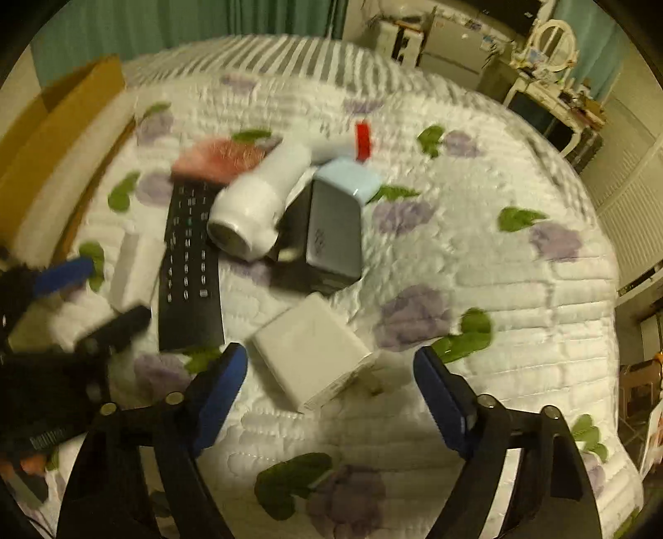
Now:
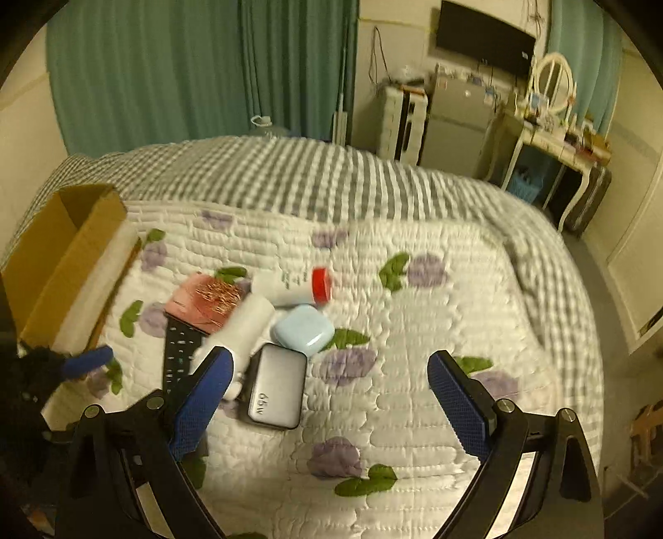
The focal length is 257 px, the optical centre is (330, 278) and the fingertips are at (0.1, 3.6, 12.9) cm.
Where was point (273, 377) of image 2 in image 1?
[330, 214]
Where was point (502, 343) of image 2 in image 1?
[547, 206]
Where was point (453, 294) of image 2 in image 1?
[492, 164]
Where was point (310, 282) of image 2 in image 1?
[354, 132]
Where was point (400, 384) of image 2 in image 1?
[469, 229]
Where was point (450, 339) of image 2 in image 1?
[501, 196]
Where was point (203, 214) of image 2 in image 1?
[221, 79]
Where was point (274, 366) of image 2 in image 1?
[329, 202]
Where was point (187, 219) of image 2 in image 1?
[199, 88]
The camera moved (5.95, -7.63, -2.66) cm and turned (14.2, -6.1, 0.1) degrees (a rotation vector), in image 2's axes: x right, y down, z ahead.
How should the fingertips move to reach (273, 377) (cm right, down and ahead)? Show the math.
Match in image 1: (330, 214)
Lens distortion: too large to triangulate
Depth by eye ~ 18.3 cm
Right of the camera ~ -4.4 cm
Down from the camera ~ 7.6 cm
From the fingertips = (right, down, depth) - fingertips = (-4.4, 7.6, 18.3) - (0.1, 3.6, 12.9) = (-4.5, 4.0, 5.4) cm
Between the fingers? no
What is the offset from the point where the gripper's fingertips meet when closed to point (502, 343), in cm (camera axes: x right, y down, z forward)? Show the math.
Match in image 1: (547, 206)
Lens distortion: too large to triangulate
Depth by eye ~ 16.7 cm
Right of the camera ~ 13.8 cm
Down from the camera ~ 5.2 cm
From the fingertips = (right, down, depth) - fingertips = (13.8, 5.2, 16.7) - (0.1, 3.6, 12.9) = (13.7, 1.6, 3.8) cm
Between the fingers? no
